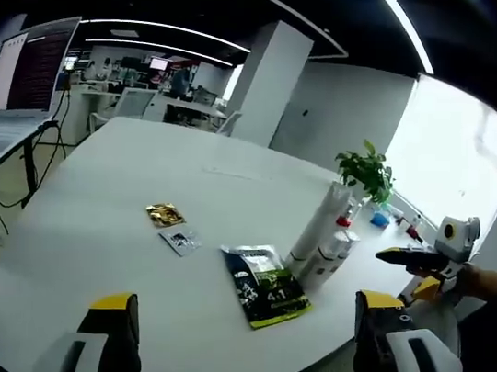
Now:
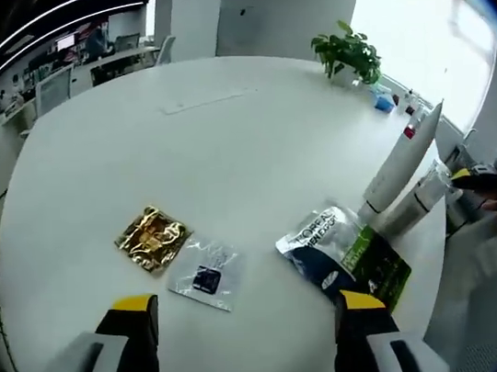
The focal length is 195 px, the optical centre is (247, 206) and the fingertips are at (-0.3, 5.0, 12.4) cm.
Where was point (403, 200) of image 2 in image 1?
[313, 253]
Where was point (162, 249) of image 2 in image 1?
[166, 221]
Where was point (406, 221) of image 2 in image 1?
[311, 268]
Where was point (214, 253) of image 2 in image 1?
[189, 234]
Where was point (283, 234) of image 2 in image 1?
[228, 244]
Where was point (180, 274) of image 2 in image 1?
[168, 231]
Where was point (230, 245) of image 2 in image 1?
[200, 236]
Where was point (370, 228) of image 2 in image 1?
[288, 269]
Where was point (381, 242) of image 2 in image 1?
[293, 280]
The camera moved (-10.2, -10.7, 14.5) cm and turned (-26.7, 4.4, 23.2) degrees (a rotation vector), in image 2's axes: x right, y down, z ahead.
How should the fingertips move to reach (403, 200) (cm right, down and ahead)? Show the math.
Match in image 1: (313, 253)
Lens distortion: too large to triangulate
Depth by eye ≈ 17.3 cm
Right of the camera ≈ 18.1 cm
Down from the camera ≈ -0.7 cm
From the fingertips = (right, down, depth) − fingertips = (18.1, -0.7, 17.3) − (-0.3, 5.0, 12.4) = (18.4, -5.7, 4.9) cm
If I closed now, would that point be between the fingertips? no
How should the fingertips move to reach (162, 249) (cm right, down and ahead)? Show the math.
Match in image 1: (166, 221)
Lens distortion: small
With the camera's turn undone = (166, 221) rotated by (26.7, -4.4, -23.2) degrees = (139, 166)
Parallax in y = 166 − 249 = -83 px
Pixels from centre = 166 − 206 = -40 px
Depth = (focal length × move down − pixels from centre × move ahead) ÷ parallax = (195 × (-10.7) − (-40) × 14.5) ÷ (-83) = (-2086.5 − (-580)) ÷ (-83) = -1506.5 ÷ (-83) = 18.2 cm
Right of the camera ≈ -8.7 cm
Down from the camera ≈ 4.4 cm
From the fingertips = (right, down, depth) − fingertips = (-8.7, 4.4, 18.2) − (-0.3, 5.0, 12.4) = (-8.4, -0.6, 5.8) cm
If I closed now, would that point be between the fingertips? no
